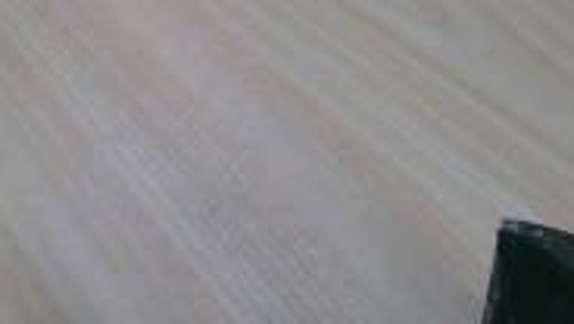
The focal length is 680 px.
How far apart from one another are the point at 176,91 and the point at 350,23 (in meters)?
0.055

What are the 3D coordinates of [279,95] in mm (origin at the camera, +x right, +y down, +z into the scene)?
(-3, -17, 175)

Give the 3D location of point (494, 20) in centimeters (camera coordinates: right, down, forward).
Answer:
(5.6, -3.9, 20.5)

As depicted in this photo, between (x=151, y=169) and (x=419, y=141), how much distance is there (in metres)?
0.065

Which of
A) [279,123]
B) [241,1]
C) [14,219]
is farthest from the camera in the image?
[241,1]

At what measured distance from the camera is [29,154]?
0.152 m

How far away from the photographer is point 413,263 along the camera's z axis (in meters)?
0.152

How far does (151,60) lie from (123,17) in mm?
18

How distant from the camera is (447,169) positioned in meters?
0.170

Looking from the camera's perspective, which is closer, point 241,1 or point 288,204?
point 288,204

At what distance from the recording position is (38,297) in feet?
0.432

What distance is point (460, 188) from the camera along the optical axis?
0.167m

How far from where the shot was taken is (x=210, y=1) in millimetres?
193

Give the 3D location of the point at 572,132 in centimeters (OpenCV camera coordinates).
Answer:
(6.8, -0.7, 18.3)

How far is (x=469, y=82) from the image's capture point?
18.9 cm

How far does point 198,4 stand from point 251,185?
62 mm

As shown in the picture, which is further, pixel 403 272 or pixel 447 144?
pixel 447 144

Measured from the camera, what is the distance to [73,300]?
133 mm

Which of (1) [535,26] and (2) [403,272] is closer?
(2) [403,272]

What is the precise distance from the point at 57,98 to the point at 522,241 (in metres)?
0.115

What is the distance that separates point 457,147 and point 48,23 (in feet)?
0.361

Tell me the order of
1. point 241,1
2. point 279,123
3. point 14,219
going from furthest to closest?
point 241,1
point 279,123
point 14,219

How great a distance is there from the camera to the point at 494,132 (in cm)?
17.9
